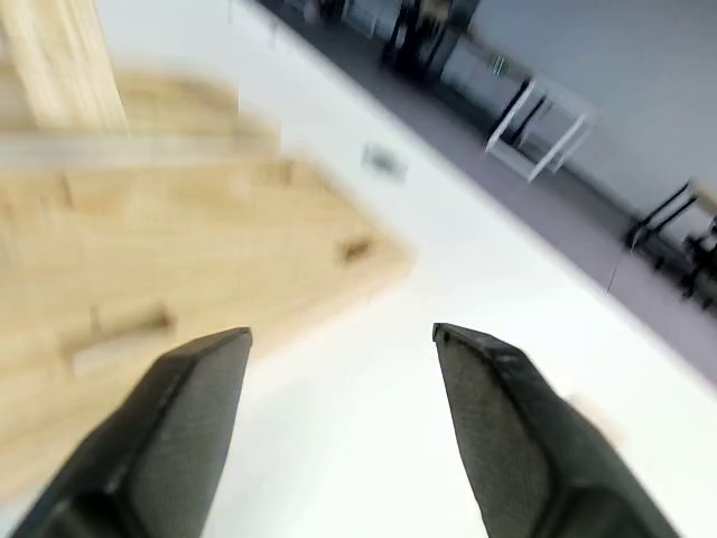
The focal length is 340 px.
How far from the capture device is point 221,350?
0.260 ft

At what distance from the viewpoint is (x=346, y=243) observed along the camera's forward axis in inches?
9.41

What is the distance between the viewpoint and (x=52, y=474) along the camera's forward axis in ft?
0.368

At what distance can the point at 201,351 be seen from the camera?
73 mm

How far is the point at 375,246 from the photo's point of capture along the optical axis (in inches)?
9.78

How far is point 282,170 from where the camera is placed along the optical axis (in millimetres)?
271

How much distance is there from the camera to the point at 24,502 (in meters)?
0.106

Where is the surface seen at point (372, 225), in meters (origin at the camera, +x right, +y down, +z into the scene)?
(0.015, -0.055, 0.265)

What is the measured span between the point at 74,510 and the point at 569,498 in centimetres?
7.0

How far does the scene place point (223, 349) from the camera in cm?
8.1

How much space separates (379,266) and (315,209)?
0.066m

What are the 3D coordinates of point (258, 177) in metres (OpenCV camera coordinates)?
(-0.072, -0.089, 0.254)

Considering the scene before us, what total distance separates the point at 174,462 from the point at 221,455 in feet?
0.081

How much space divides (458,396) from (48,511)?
3.13 inches

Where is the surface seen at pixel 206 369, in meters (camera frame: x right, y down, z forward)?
(-0.031, 0.015, 0.072)

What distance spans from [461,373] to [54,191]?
0.742ft

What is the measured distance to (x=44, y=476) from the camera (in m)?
0.112
